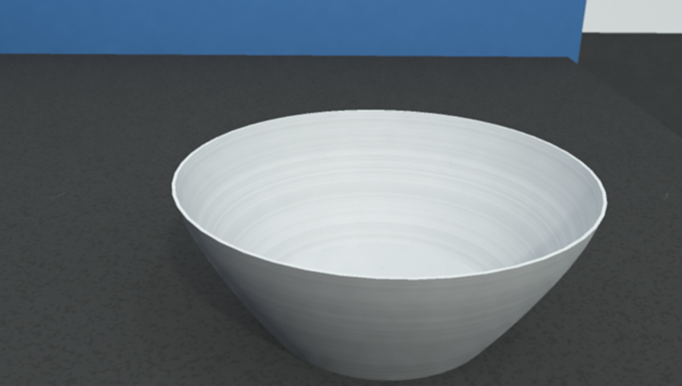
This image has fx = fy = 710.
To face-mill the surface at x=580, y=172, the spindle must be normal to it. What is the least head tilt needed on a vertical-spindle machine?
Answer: Approximately 73°
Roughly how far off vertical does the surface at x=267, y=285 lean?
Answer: Approximately 24°
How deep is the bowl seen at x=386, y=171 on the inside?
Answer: Approximately 6 centimeters
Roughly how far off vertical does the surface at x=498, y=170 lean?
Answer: Approximately 27°
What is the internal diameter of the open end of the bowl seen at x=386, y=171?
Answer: Approximately 18 centimeters
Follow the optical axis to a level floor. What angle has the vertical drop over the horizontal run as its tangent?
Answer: Approximately 24°
